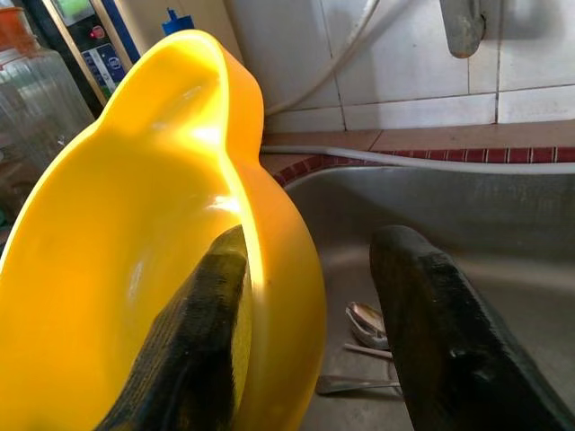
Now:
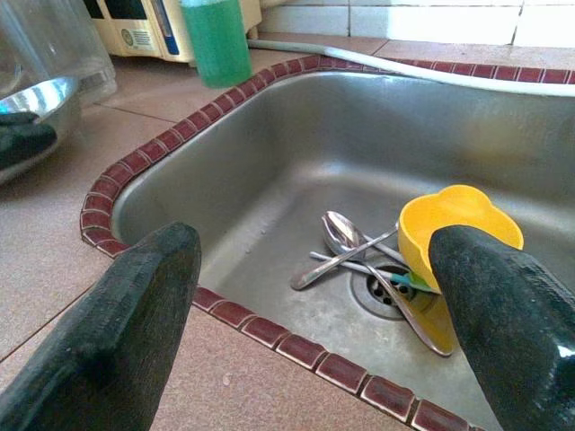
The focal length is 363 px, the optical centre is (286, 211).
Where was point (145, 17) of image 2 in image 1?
hidden
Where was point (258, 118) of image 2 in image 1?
hidden
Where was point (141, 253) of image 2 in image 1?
on the gripper
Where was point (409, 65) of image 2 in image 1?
[405, 157]
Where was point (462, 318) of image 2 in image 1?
on the gripper
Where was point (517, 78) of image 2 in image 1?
[508, 160]
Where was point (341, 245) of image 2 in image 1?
[372, 337]
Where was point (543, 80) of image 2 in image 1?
[532, 159]
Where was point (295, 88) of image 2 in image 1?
[304, 187]
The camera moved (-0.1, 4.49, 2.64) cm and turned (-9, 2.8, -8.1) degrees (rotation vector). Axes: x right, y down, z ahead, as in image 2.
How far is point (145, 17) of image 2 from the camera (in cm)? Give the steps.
Match in image 1: hidden, so can't triangulate
Depth by eye: about 40.0 cm
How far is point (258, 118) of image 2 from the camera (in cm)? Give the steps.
Match in image 1: hidden, so can't triangulate
Depth by eye: about 41.3 cm
